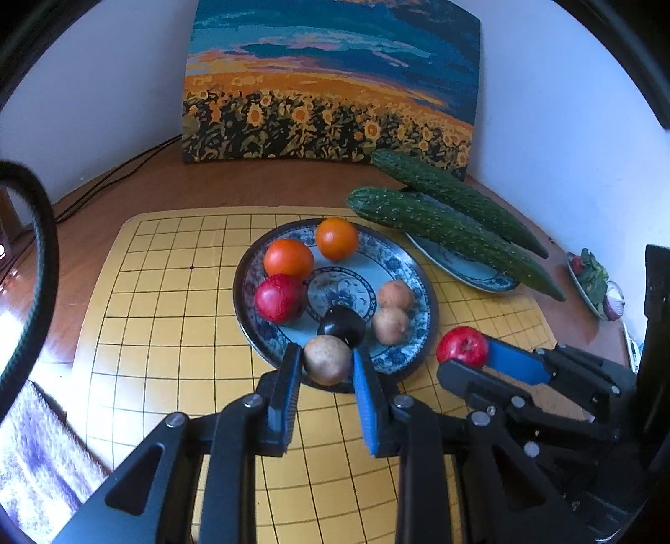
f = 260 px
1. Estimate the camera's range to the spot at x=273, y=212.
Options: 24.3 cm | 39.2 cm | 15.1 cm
24.3 cm
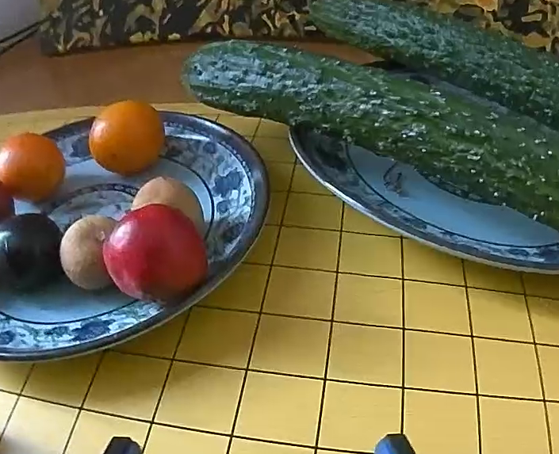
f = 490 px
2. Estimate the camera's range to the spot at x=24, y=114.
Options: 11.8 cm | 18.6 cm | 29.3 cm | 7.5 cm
29.3 cm
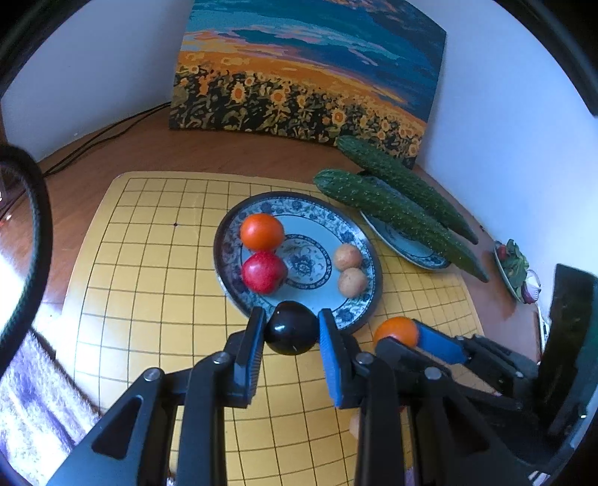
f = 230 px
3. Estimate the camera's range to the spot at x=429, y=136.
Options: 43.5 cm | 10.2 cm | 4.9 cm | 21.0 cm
43.5 cm
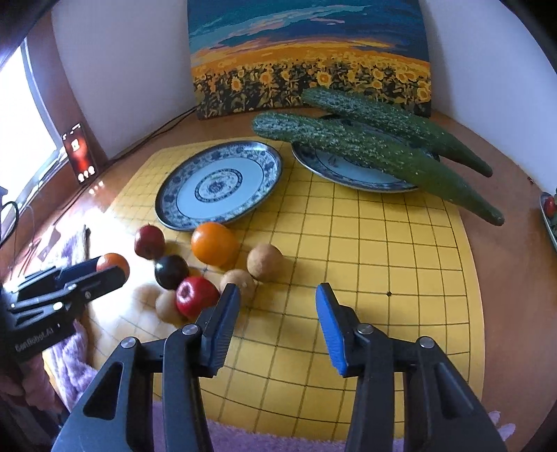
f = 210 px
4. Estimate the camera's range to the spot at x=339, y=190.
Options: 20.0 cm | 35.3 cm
20.0 cm
